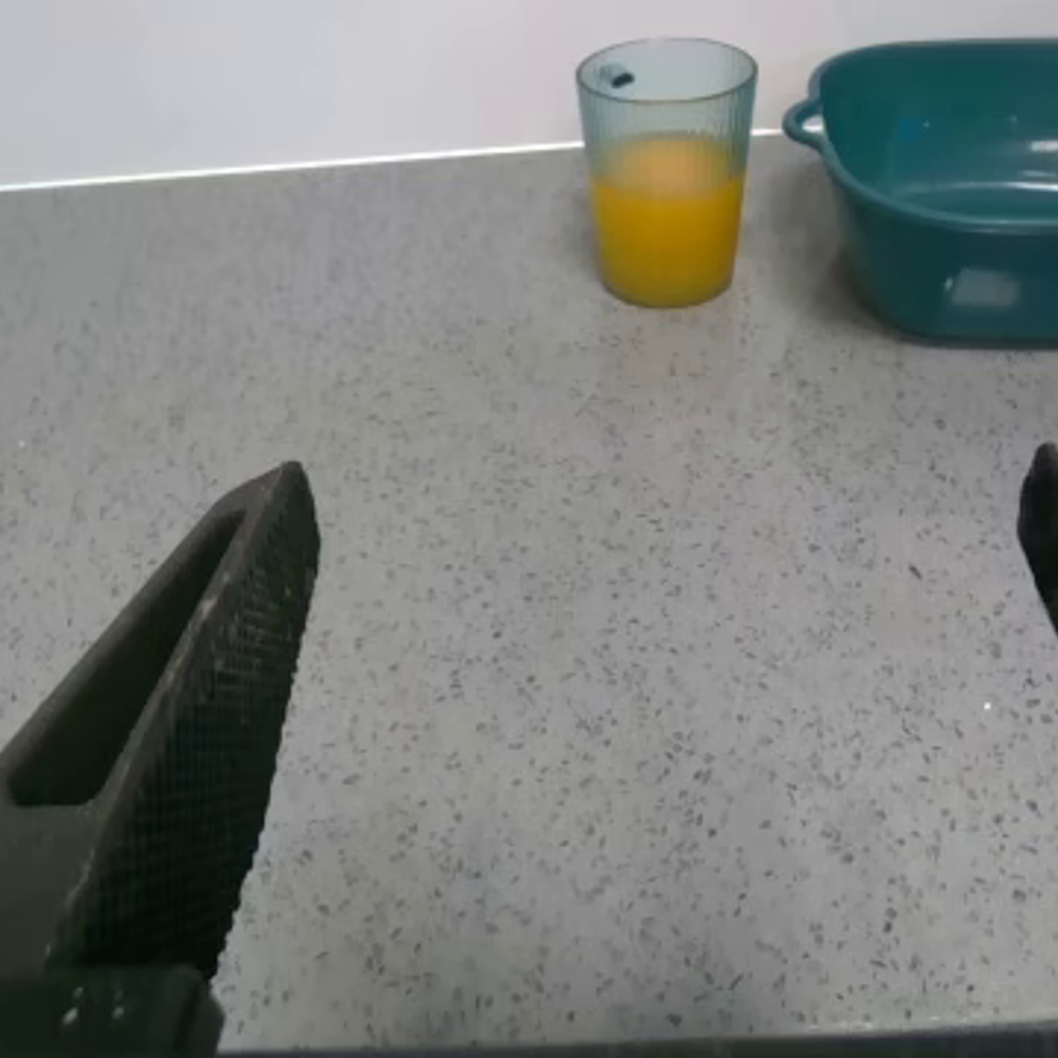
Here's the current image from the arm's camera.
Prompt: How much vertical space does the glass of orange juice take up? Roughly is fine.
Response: 11 cm

